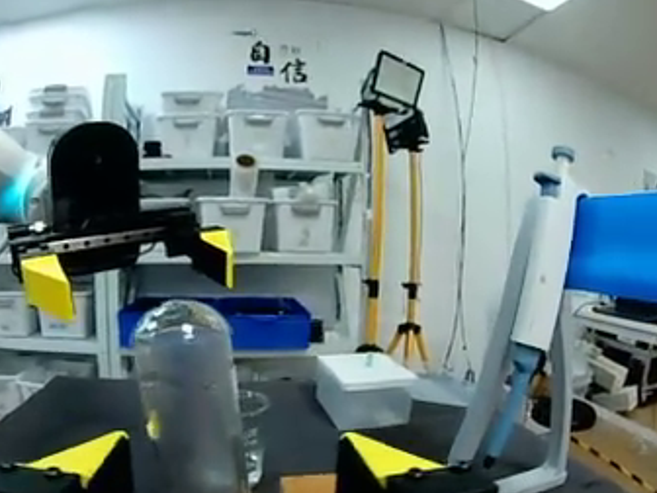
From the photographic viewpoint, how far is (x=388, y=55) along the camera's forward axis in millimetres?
1631

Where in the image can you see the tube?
[192,460]

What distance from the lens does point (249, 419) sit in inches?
13.00

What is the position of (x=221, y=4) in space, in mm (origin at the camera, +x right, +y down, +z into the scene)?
(-585, -1568, 2260)

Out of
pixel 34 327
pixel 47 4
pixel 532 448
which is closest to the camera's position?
pixel 532 448

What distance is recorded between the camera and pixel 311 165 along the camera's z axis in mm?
1819

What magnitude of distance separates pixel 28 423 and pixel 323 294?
2.041m

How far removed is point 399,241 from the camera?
8.111 ft

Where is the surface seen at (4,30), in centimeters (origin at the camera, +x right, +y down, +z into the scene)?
(-206.2, -160.4, 188.8)

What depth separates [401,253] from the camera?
97.46 inches

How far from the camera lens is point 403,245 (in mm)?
2479

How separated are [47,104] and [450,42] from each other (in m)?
2.596

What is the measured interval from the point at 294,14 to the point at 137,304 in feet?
6.638

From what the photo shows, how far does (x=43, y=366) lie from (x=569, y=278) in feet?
7.262

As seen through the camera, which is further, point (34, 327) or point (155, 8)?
point (155, 8)

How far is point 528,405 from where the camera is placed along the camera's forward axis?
6.471 ft

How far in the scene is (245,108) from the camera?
7.493ft

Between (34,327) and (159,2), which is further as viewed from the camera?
(159,2)
